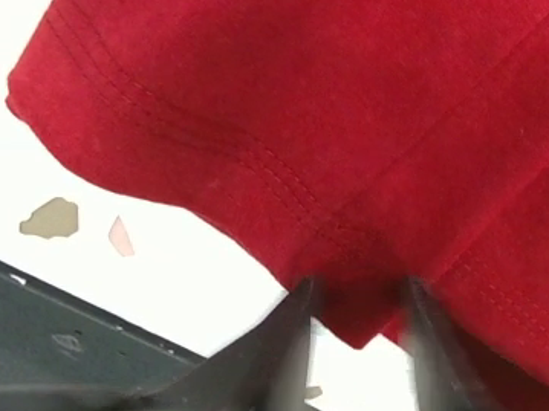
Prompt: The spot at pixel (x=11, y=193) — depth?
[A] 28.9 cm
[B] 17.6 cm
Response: [B] 17.6 cm

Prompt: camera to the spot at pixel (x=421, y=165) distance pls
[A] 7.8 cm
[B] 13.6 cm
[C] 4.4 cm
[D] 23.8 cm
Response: [B] 13.6 cm

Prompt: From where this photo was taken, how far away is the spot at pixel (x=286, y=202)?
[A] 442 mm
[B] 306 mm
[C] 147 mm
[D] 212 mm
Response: [C] 147 mm

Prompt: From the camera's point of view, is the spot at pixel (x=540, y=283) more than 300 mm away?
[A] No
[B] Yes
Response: [A] No

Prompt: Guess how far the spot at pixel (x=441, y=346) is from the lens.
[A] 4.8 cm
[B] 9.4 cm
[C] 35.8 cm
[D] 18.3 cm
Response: [B] 9.4 cm

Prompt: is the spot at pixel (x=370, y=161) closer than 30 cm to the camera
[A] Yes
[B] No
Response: [A] Yes

